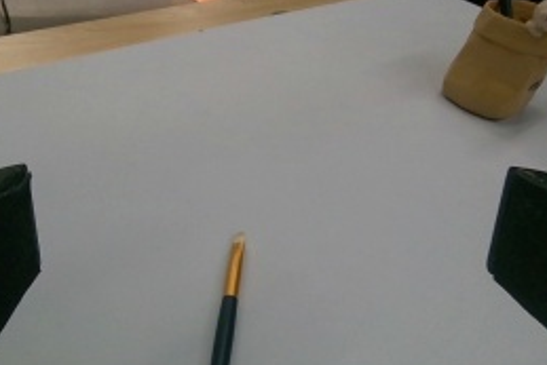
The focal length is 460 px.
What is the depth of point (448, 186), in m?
0.303
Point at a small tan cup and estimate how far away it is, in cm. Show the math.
Pixel: (503, 62)
Edge pixels: (468, 36), (539, 83)
Span in pixels = sqrt((539 - 468)^2 + (83 - 36)^2) = 85 px
Real span: about 6.5 cm
Distance = focal length * real span / span in pixels = 460 * 6.5 / 85 = 35.2 cm
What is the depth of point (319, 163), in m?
0.306
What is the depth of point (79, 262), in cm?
22.1
